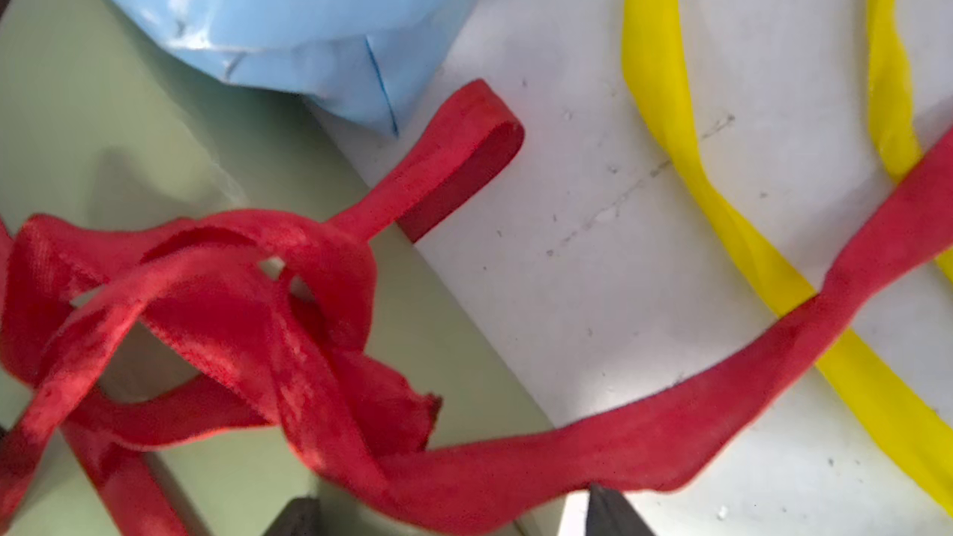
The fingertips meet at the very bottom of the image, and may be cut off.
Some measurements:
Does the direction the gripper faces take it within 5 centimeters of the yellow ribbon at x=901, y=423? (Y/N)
N
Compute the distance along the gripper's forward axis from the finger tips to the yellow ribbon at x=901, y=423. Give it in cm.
For the fingertips to be even with the yellow ribbon at x=901, y=423, the arm must advance 2.1 centimeters.
